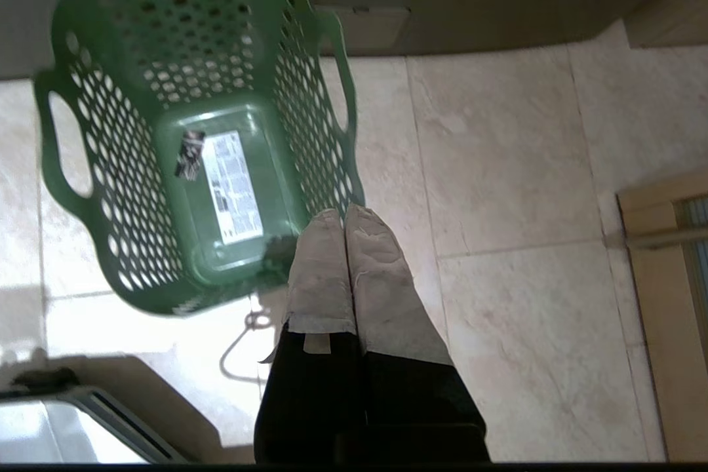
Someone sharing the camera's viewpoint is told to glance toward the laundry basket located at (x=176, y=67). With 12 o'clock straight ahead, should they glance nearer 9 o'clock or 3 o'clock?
9 o'clock
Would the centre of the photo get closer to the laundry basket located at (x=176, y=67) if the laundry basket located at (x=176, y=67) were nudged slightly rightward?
yes
